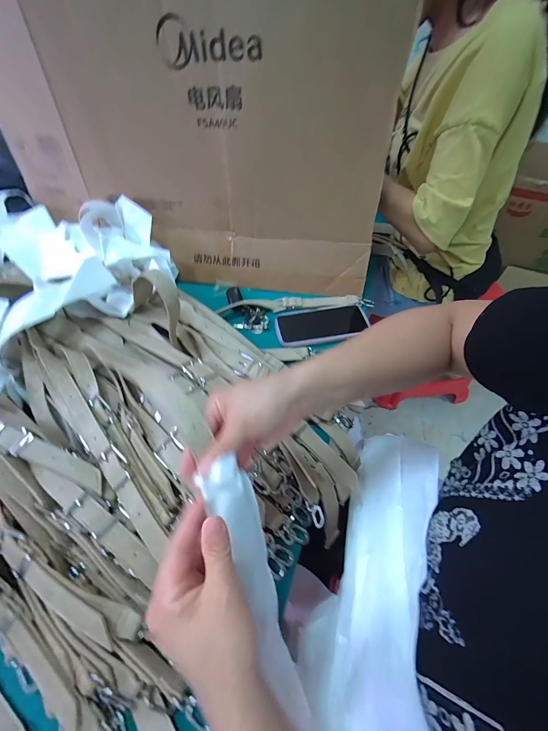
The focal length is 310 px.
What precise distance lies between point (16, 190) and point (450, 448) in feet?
5.137

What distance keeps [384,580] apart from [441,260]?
718 millimetres

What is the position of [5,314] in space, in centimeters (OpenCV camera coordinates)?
(-43.1, -8.1, 49.1)

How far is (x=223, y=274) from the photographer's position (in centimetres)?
67.7

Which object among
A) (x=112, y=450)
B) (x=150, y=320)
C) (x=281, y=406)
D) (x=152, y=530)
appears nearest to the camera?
(x=281, y=406)

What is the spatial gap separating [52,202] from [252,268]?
492 millimetres

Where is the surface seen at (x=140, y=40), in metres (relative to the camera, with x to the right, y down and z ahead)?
(-0.210, -0.510, 0.479)

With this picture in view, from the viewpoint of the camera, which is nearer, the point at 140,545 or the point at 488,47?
the point at 140,545

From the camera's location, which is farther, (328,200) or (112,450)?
(328,200)

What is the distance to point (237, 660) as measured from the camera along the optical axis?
19.8 cm

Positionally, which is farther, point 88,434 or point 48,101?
point 48,101

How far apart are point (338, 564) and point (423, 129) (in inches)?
30.90

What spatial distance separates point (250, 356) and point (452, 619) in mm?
370

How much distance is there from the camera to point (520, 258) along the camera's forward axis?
1180 mm

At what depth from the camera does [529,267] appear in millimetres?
1188

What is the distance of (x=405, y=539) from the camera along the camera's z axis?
0.370 metres

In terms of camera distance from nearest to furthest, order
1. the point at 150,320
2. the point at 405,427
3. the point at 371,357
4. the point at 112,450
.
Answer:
the point at 371,357, the point at 112,450, the point at 150,320, the point at 405,427

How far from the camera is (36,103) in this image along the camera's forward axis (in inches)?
22.72

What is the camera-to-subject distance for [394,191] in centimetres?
55.8

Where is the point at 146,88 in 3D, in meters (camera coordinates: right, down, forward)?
(-0.218, -0.475, 0.524)

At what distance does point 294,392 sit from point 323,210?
502 millimetres

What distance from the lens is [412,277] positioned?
0.825 meters

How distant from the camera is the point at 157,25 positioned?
0.461 meters
